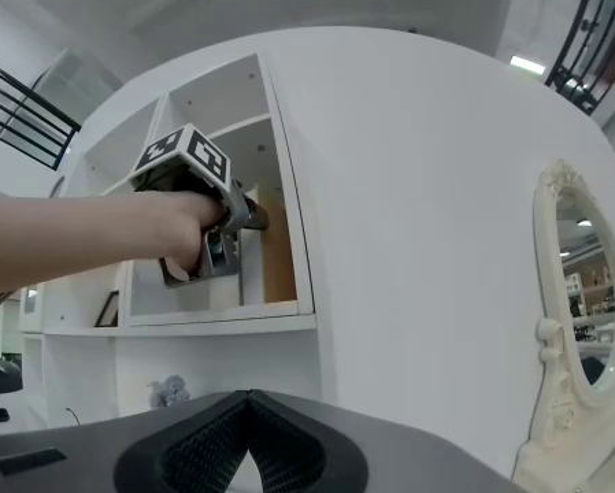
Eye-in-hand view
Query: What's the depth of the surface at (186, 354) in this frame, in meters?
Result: Somewhere near 0.417 meters.
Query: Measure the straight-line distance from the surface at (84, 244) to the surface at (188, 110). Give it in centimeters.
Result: That's roughly 59.6 centimeters.
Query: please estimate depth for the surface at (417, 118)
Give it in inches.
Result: Roughly 18.2 inches.
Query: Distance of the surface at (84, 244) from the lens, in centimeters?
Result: The camera is 9.5 centimeters from the surface at (84, 244).
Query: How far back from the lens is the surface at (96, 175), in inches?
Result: About 20.2 inches from the camera.
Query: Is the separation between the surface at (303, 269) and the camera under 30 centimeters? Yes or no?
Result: yes
